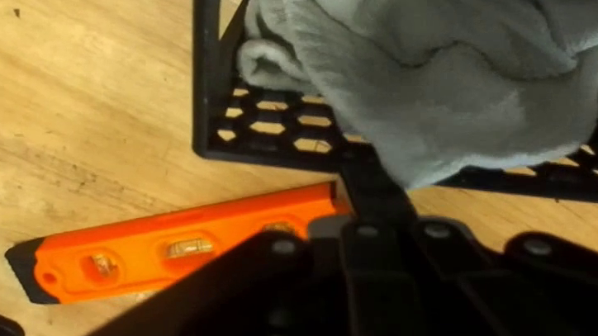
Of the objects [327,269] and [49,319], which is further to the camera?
[49,319]

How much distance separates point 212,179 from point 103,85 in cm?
7.9

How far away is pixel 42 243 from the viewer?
0.36 meters

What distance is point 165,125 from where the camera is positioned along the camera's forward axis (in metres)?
0.33

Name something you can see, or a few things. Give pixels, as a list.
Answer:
- grey towel [453,45]

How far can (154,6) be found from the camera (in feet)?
0.96

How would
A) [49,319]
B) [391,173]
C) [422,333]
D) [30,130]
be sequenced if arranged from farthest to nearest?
1. [49,319]
2. [30,130]
3. [391,173]
4. [422,333]

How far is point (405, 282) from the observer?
105 mm

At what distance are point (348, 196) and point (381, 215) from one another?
1.5 centimetres

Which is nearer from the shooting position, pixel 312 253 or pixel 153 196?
pixel 312 253

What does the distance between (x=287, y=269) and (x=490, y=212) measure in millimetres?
250

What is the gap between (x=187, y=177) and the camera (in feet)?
1.12

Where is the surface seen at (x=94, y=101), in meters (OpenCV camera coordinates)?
(-0.112, -0.036, 0.322)

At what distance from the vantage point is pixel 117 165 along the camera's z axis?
341 millimetres

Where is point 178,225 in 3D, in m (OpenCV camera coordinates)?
(-0.068, 0.032, 0.341)

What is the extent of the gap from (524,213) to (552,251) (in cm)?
23.0

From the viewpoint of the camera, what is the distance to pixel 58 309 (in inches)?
15.69

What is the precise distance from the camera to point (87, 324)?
0.40 meters
